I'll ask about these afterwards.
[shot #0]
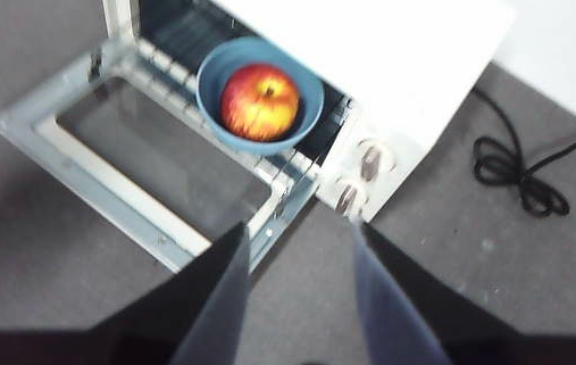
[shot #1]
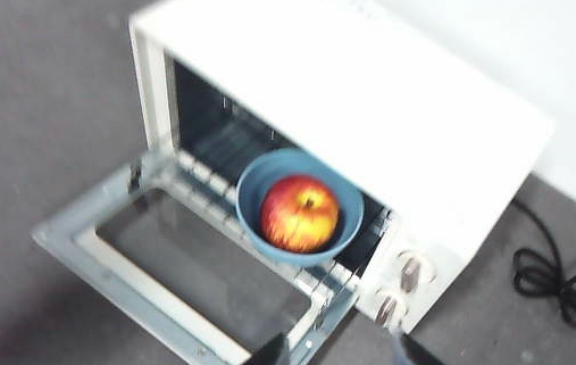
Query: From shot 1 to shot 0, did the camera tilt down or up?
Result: down
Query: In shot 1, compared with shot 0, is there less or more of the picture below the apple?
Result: less
